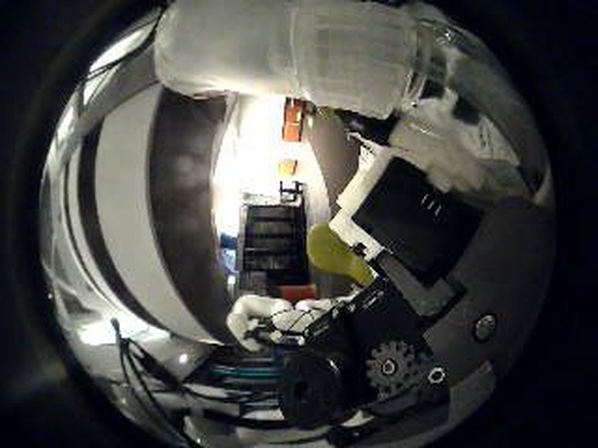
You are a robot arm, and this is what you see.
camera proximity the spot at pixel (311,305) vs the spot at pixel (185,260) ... the spot at pixel (311,305)
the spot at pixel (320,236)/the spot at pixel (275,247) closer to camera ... the spot at pixel (320,236)
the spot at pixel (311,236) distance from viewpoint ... 1.1 m
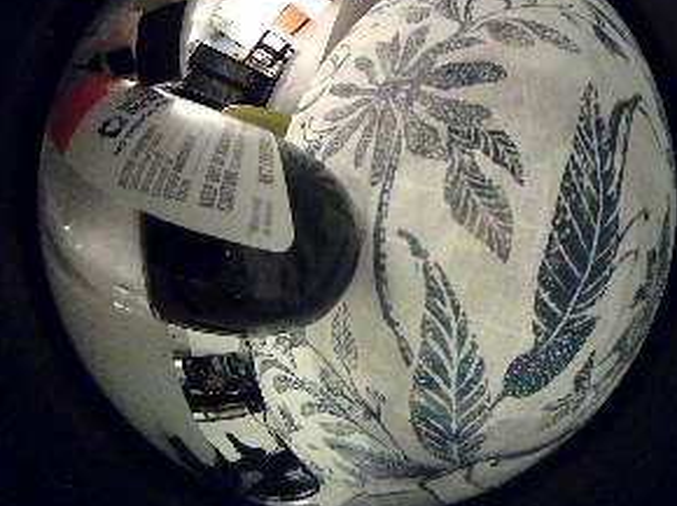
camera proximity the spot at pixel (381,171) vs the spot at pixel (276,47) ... the spot at pixel (381,171)
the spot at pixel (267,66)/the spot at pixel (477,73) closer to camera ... the spot at pixel (477,73)
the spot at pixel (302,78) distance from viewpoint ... 1.6 m
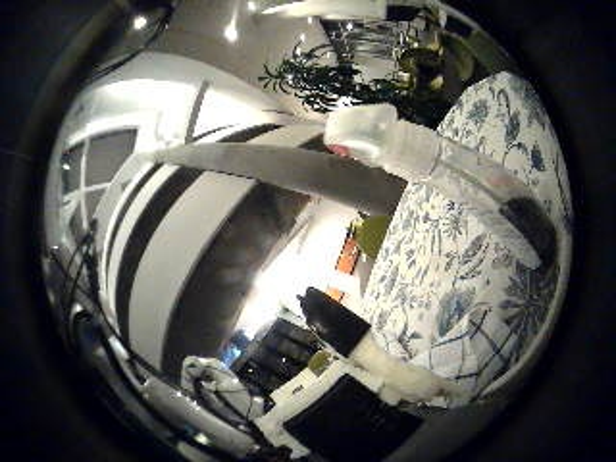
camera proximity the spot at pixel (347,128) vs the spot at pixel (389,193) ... the spot at pixel (347,128)
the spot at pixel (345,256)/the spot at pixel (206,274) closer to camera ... the spot at pixel (206,274)
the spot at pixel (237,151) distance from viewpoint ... 2.0 m
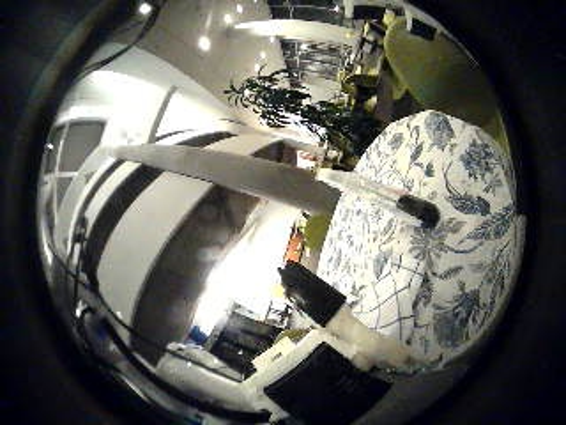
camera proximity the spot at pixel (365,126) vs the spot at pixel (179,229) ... the spot at pixel (365,126)
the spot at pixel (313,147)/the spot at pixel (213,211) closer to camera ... the spot at pixel (213,211)
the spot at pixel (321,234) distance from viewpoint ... 1.5 m
